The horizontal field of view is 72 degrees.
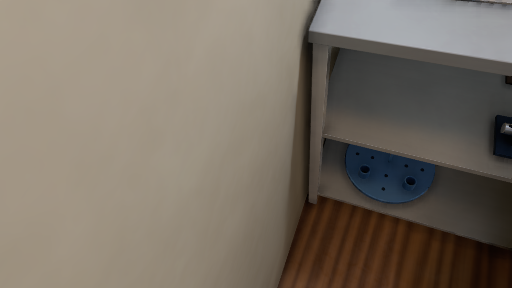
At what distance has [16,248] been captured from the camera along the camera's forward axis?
168 mm

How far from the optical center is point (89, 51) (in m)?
0.18

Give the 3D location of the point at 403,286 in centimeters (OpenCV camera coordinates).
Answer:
(45.6, 44.0, 109.8)

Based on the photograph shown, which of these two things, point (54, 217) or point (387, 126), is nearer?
point (54, 217)

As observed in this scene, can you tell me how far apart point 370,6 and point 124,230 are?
54.6cm

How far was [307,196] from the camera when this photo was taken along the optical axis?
129.0cm

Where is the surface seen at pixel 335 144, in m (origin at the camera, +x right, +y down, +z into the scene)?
(0.286, 0.002, 1.277)

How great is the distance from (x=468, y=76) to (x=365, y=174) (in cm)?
40.4

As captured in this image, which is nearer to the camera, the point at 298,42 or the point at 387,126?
the point at 298,42

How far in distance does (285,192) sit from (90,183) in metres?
0.66

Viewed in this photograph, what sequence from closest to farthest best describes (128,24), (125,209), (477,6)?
(128,24) < (125,209) < (477,6)

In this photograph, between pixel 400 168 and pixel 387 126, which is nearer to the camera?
pixel 387 126

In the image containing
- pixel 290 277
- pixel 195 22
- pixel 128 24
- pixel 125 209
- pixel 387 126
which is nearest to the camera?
pixel 128 24

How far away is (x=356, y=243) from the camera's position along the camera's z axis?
3.880 feet

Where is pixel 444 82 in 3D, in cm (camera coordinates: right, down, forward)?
(49.0, -16.0, 92.4)

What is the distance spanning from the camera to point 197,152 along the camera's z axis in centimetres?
33.0

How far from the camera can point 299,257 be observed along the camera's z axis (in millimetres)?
1180

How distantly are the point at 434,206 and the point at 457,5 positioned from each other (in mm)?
720

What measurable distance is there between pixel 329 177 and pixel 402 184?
0.759ft

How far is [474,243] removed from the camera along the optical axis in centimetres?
114.0

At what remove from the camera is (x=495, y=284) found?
1072 mm

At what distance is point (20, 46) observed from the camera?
0.15 meters

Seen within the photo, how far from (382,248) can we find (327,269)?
7.66 inches
